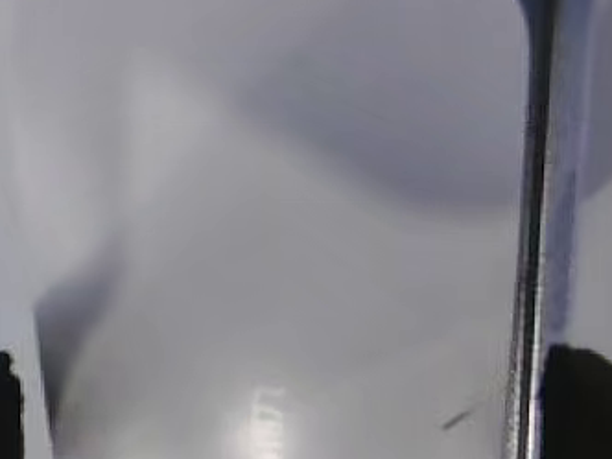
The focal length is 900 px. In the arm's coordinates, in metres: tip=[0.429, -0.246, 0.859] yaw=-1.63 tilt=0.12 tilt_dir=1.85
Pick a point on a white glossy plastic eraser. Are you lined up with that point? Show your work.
White glossy plastic eraser: at (271, 308)
Where the gripper would land: (275, 408)
Error right in the picture ≈ 0.000 m
Error up in the picture ≈ 0.017 m
Picture right, in the arm's axes = (cos(yaw), sin(yaw)) = (cos(-1.63), sin(-1.63)) = (-0.059, -0.998)
Picture up, in the arm's axes = (-sin(yaw), cos(yaw)) = (0.998, -0.059)
Move = error right × picture right + error up × picture up = 0.000 × (-0.059, -0.998) + 0.017 × (0.998, -0.059) = (0.017, -0.001) m
Target = tip + move = (0.429, -0.246) + (0.017, -0.001) = (0.446, -0.247) m
Length of the move = √(0.017² + (-0.001)²) = 0.017 m
Lined up (within 0.02 m)? 0.017 < 0.02, so yes
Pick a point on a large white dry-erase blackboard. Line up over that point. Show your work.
Large white dry-erase blackboard: at (541, 177)
Where the gripper would land: (275, 408)
Error right in the picture ≈ 0.037 m
Error up in the picture ≈ 0.023 m
Picture right, in the arm's axes = (cos(yaw), sin(yaw)) = (cos(-1.63), sin(-1.63)) = (-0.059, -0.998)
Picture up, in the arm's axes = (-sin(yaw), cos(yaw)) = (0.998, -0.059)
Move = error right × picture right + error up × picture up = 0.037 × (-0.059, -0.998) + 0.023 × (0.998, -0.059) = (0.021, -0.038) m
Target = tip + move = (0.429, -0.246) + (0.021, -0.038) = (0.450, -0.284) m
Length of the move = √(0.021² + (-0.038)²) = 0.043 m
Lined up before the move (within 0.02 m)? 0.043 ≥ 0.02, so no
